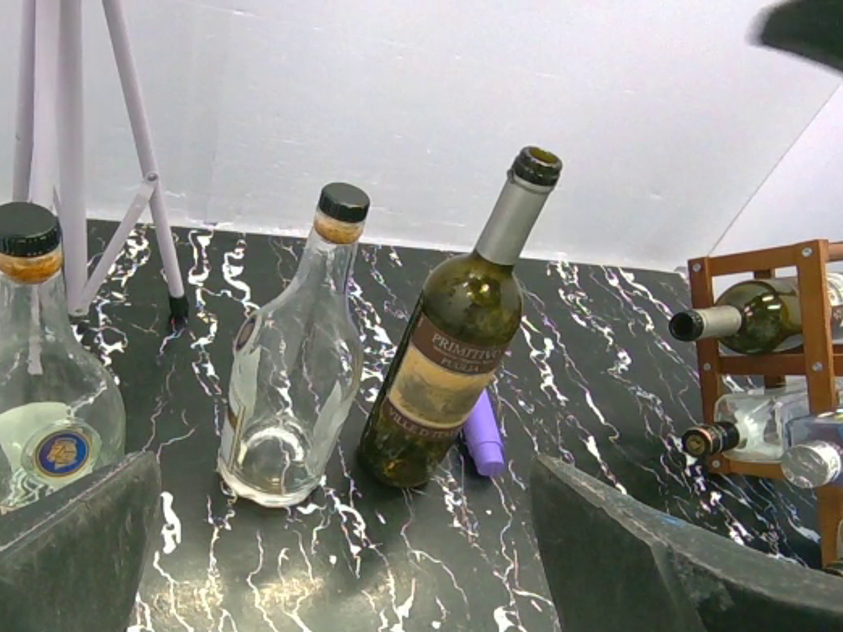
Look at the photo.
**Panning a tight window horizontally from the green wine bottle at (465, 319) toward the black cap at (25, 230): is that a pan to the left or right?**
left

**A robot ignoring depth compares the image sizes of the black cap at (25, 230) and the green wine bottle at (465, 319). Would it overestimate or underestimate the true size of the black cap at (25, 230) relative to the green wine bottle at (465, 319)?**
overestimate

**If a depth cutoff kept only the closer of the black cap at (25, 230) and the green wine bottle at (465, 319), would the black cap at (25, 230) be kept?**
yes

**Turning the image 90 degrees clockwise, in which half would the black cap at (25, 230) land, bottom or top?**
top

